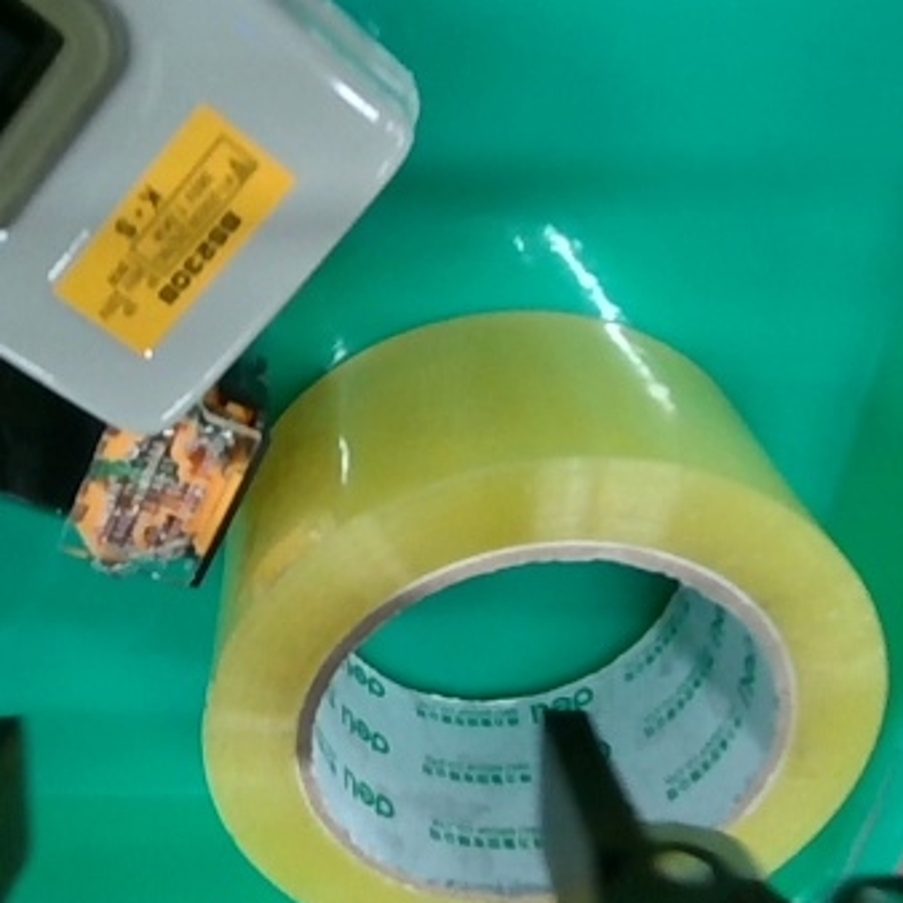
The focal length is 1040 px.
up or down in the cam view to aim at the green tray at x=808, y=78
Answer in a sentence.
Shift up, then it points at the green tray.
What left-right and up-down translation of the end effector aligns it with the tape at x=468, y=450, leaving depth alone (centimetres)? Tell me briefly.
About 2.8 centimeters right and 4.9 centimeters up.
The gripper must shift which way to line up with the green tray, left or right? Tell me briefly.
Right, that's it.
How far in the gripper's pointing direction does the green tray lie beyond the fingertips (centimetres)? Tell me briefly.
1.0 centimeters more.
